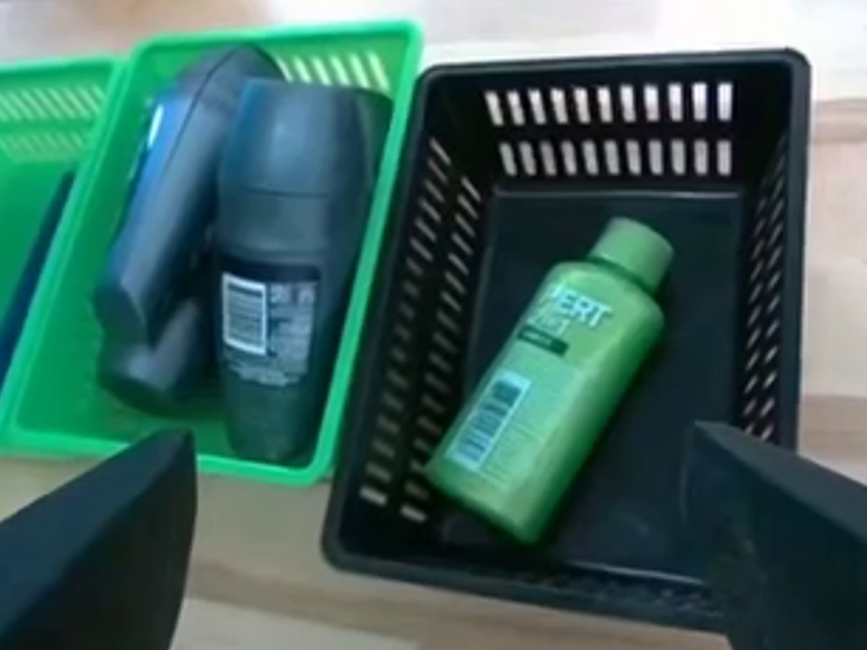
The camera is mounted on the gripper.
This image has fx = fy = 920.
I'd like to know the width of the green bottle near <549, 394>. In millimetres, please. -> about 36 millimetres
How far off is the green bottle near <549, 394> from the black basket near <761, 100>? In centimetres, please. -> about 10.2 centimetres
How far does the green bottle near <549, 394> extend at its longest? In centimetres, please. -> about 9.8 centimetres
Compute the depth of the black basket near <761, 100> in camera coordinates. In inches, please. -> about 10.1 inches
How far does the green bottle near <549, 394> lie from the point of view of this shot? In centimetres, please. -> about 26.1 centimetres
